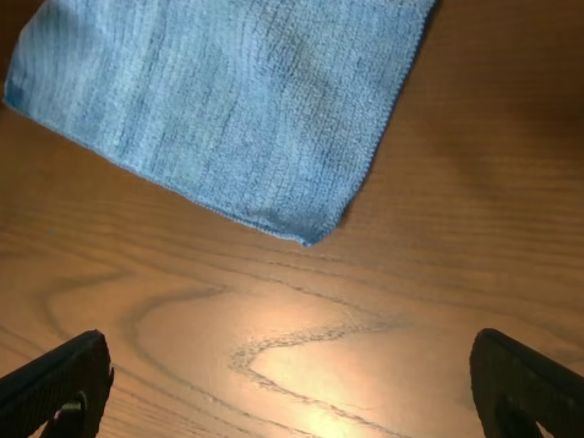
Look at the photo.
The image puts the spot at pixel 544,324 at a depth of 19.7 cm.
Of the spot at pixel 429,118 and the spot at pixel 224,98, the one farther from the camera is the spot at pixel 224,98.
Of the spot at pixel 156,354 and the spot at pixel 354,230, the one sitting further away is the spot at pixel 156,354.
Along the camera's viewing axis, the spot at pixel 542,167 is 19.7 cm out.
Judging by eye, the spot at pixel 260,103 is 25.2 cm from the camera.
The Euclidean distance from the spot at pixel 354,230 to the spot at pixel 224,98 measures 12.3 cm.
The segment joining the spot at pixel 544,324 and the spot at pixel 429,118 has a length of 12.0 cm.
